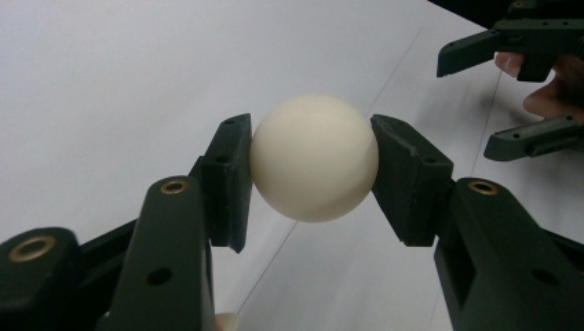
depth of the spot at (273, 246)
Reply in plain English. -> In this image, the depth of the spot at (273, 246) is roughly 17.0 cm.
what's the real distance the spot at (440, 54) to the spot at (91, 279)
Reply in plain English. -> The real-world distance between the spot at (440, 54) and the spot at (91, 279) is approximately 23.4 cm.
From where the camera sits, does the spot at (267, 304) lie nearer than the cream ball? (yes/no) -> no
